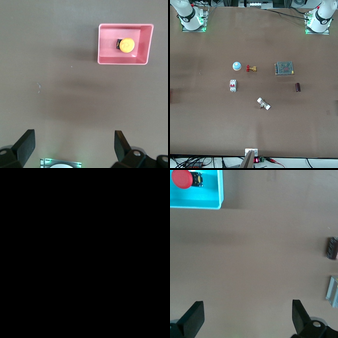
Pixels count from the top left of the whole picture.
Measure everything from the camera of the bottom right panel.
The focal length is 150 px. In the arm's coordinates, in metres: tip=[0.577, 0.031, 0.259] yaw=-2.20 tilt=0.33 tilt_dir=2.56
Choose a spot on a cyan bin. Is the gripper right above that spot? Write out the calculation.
Cyan bin: at (220, 184)
Going straight down, the gripper lands at: (252, 229)
Gap right in the picture ≈ -0.064 m
Gap up in the picture ≈ 0.118 m
Picture right, in the arm's axes = (cos(yaw), sin(yaw)) = (cos(-2.20), sin(-2.20)) = (-0.589, -0.808)
Picture up, in the arm's axes = (-sin(yaw), cos(yaw)) = (0.808, -0.589)
Move = gap right × picture right + gap up × picture up = -0.064 × (-0.589, -0.808) + 0.118 × (0.808, -0.589) = (0.133, -0.018) m
Goal = tip + move = (0.577, 0.031) + (0.133, -0.018) = (0.710, 0.013) m
Length of the move = √(0.133² + (-0.018)²) = 0.134 m
Lined up (within 0.02 m)? 0.134 ≥ 0.02, so no
